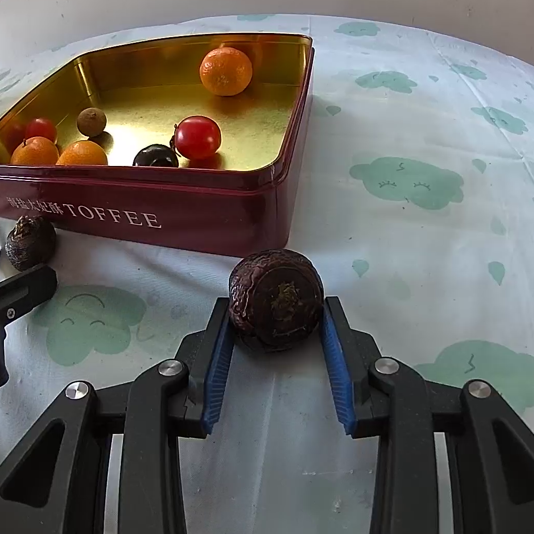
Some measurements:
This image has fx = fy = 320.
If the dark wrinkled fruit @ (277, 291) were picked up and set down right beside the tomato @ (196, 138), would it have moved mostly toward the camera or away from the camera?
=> away from the camera
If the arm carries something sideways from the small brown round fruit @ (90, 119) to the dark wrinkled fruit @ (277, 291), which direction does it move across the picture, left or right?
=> right
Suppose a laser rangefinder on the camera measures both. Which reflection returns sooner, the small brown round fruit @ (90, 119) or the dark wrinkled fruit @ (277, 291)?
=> the dark wrinkled fruit
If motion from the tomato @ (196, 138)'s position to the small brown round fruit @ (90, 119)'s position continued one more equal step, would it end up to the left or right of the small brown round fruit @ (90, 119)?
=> left
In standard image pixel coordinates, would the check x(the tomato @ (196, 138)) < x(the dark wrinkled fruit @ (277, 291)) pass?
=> yes
